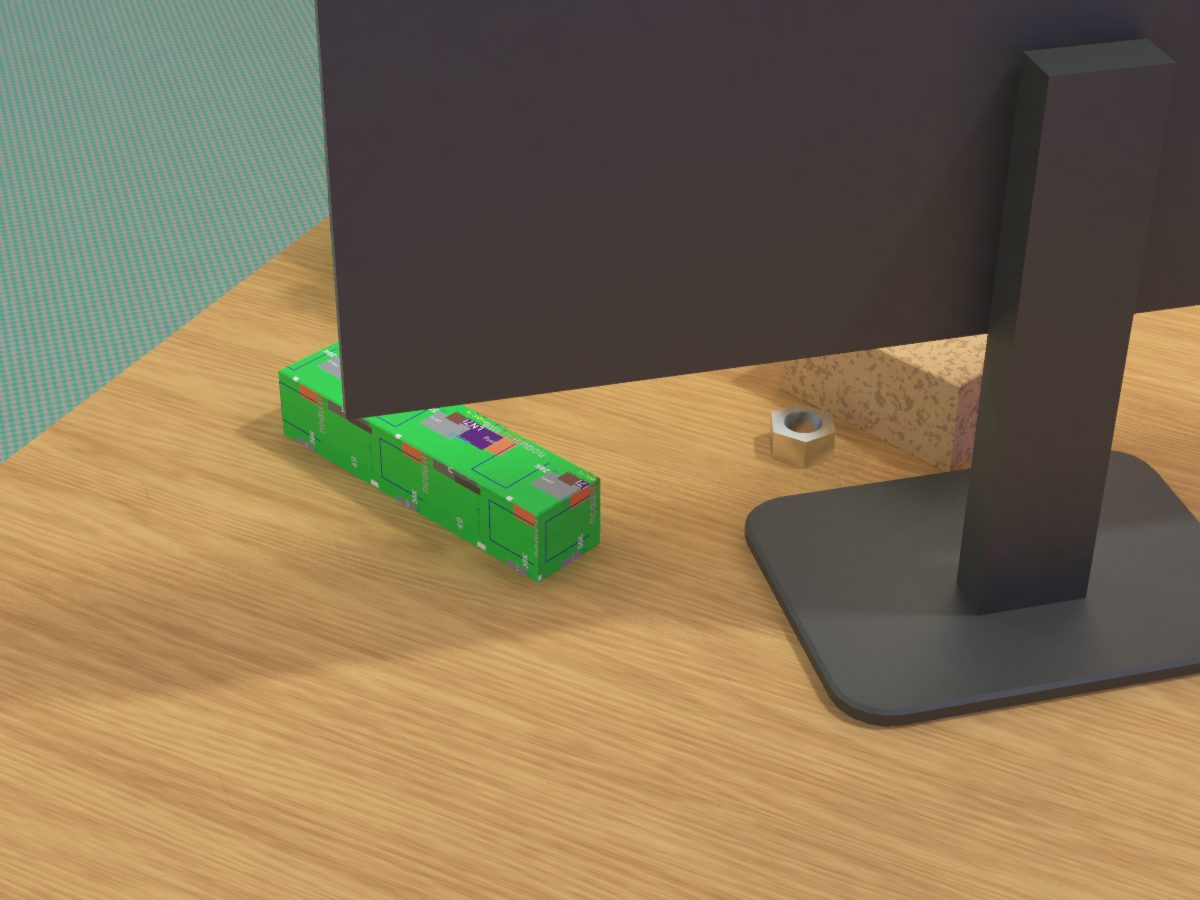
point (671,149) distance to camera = 33.4 inches.
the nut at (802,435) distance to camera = 43.6 inches.
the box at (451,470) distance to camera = 40.9 inches.
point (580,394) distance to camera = 46.0 inches.
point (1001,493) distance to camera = 37.7 inches.
